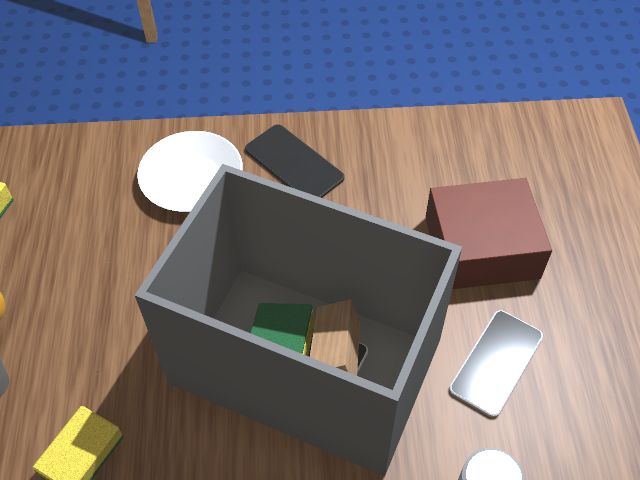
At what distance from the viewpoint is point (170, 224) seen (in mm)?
1188

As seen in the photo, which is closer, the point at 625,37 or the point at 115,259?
the point at 115,259

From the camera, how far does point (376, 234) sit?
93.0 cm

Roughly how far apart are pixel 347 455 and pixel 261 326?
0.194 m

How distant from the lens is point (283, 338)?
1.012 m

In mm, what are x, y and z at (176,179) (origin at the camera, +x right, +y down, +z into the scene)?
(-219, -92, 1232)

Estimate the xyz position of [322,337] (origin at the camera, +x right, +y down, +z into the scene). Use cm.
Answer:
(0.3, 11.9, 98.9)

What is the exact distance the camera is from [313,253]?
3.349 feet

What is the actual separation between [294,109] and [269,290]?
1187 mm

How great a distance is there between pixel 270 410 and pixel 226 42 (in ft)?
5.378

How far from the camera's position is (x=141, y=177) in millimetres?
1212

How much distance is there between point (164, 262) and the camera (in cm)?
88.6

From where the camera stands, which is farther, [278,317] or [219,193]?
[278,317]

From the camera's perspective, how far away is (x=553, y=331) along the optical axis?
1.081m

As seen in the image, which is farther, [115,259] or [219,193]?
[115,259]

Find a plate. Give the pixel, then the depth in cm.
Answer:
(184, 168), 124.4 cm

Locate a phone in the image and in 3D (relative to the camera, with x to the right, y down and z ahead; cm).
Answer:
[496,363], at (22.8, 16.0, 104.6)

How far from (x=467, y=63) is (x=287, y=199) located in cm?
151.9

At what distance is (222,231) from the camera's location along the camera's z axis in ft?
3.335
